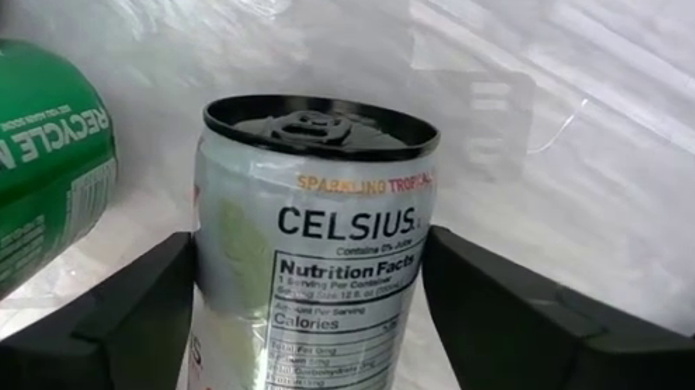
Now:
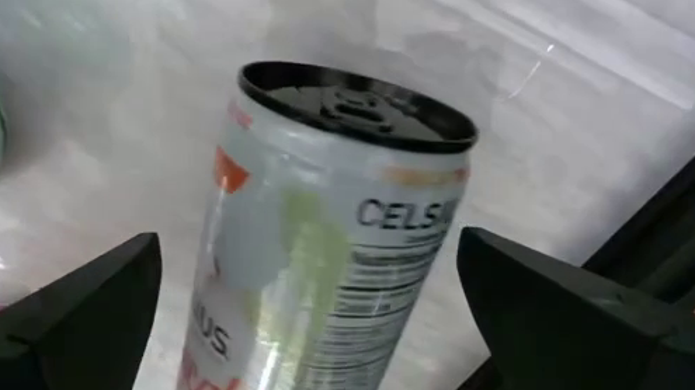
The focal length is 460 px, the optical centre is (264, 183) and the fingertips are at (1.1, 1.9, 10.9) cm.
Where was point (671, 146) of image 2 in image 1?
out of view
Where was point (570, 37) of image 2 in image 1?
[606, 95]
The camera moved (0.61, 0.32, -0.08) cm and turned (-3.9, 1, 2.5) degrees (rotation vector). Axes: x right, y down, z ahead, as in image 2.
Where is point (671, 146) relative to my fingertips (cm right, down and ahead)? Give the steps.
In image 1: out of view, so can't triangulate
Estimated depth: about 12.8 cm
Right of the camera: about 11.5 cm
Down from the camera: about -1.1 cm
From the fingertips = (right, down, depth) - fingertips = (11.5, -1.1, 12.8) - (1.1, 1.9, 10.9) = (10.4, -3.0, 1.9) cm
Would the fingertips close on that exact spot? no
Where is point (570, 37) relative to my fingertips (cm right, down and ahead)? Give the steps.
In image 1: (606, 95)
Lens distortion: small
Corrected for the turn = (606, 95) rotated by (3.9, -1, -2.5) degrees = (594, 49)
Shift in x = 594 - 570 = 24 px
Pixels from centre = 594 - 264 = 330 px
Depth = (focal length * move right - pixels from centre * move ahead) / shift = (460 * 0.61 - 330 * (-0.08)) / 24 = (280.6 - (-26.4)) / 24 = 307 / 24 = 12.8 cm
Right of the camera: about 8.7 cm
Down from the camera: about -4.1 cm
From the fingertips = (right, down, depth) - fingertips = (8.7, -4.1, 12.8) - (1.1, 1.9, 10.9) = (7.6, -6.0, 1.9) cm
Would the fingertips close on that exact spot? no
